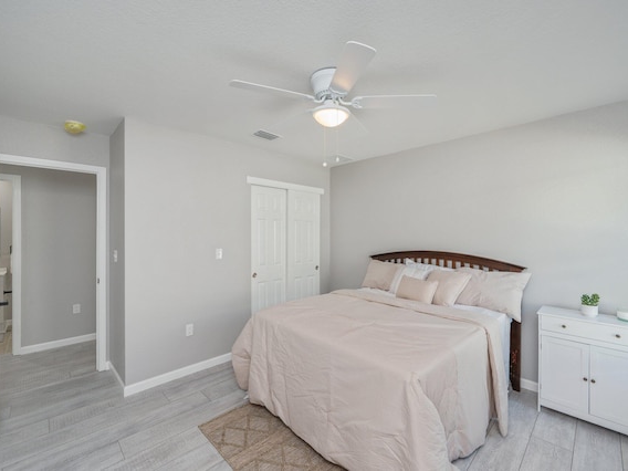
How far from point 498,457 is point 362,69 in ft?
8.32

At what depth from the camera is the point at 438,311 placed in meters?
2.57

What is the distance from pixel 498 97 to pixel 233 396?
334 cm

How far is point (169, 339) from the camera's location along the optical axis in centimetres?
303

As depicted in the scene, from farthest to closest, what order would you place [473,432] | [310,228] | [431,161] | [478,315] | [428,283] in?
[310,228] > [431,161] > [428,283] > [478,315] > [473,432]

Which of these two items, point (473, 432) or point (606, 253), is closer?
point (473, 432)

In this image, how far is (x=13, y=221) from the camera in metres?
3.58

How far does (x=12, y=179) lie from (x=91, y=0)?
3.36 m

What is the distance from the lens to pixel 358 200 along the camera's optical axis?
174 inches

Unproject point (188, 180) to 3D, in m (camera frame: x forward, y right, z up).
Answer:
(3.14, -1.31, 0.57)

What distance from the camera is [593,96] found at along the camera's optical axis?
2360mm

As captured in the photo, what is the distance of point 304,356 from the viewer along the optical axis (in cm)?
211

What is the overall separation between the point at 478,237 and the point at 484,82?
66.2 inches

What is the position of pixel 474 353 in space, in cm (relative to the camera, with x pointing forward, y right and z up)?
(205, 109, -80)

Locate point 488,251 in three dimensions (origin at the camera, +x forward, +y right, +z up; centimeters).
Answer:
(318, 183, -17)

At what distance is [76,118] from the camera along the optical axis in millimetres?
2733

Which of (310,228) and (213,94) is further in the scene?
(310,228)

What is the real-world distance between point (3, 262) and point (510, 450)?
6.38 metres

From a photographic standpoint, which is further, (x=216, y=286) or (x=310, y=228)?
(x=310, y=228)

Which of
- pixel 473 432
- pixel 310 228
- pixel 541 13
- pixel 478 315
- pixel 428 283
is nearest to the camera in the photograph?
pixel 541 13

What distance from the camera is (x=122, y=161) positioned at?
9.23 ft

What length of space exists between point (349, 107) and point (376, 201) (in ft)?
6.21

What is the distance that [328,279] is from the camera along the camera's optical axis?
484 centimetres
